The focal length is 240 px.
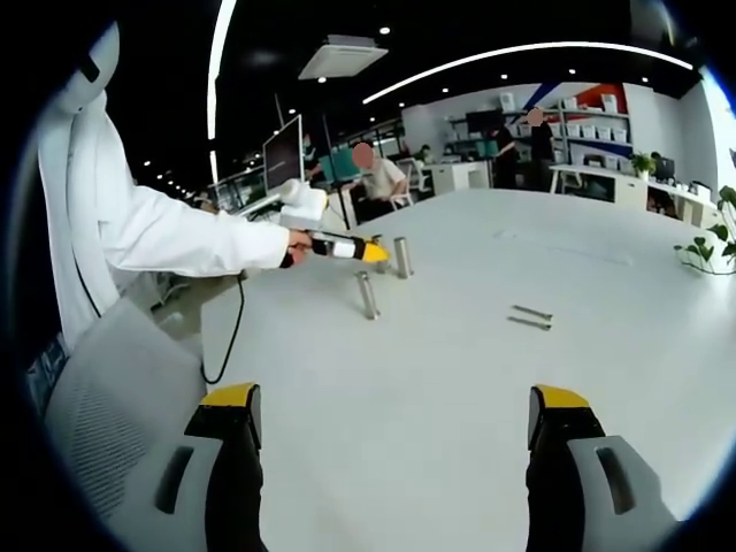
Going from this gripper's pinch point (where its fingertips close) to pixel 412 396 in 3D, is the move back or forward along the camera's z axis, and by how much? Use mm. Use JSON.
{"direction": "forward", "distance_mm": 68}

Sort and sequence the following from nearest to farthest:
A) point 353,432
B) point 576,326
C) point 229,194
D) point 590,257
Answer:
point 353,432
point 576,326
point 590,257
point 229,194

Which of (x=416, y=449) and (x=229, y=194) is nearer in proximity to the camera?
(x=416, y=449)

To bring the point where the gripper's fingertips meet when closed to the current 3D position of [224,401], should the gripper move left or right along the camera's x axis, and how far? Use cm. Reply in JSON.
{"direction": "left", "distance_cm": 7.0}

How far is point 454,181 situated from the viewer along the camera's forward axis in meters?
3.191

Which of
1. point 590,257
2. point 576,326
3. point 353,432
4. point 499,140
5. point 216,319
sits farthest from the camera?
point 499,140

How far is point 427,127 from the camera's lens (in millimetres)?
5197

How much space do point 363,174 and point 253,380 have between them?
6.231 feet

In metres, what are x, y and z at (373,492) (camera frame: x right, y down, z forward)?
(-0.006, 0.144, 0.121)

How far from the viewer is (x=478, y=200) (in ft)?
2.621

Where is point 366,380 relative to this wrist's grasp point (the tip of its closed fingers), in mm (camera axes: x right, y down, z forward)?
(-19, 32, 96)

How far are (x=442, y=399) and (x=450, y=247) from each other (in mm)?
335

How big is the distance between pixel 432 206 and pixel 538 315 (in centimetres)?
65.8

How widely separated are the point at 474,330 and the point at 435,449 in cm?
13.9

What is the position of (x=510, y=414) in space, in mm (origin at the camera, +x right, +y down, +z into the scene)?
(100, 103, 151)

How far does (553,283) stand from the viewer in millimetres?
284

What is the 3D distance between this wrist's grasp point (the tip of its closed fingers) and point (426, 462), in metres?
0.072

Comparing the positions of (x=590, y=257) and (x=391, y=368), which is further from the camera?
(x=590, y=257)

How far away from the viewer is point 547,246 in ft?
1.256

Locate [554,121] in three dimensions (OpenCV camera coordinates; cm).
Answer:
(336.3, -312.3, 308.3)

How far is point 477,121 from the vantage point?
3173 mm

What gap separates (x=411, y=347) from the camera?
249mm

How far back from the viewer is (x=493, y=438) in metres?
0.138

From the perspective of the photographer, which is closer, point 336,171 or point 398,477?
point 398,477

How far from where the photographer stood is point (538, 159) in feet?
11.558

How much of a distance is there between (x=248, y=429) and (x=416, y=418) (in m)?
0.140

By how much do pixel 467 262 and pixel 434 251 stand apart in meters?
0.085
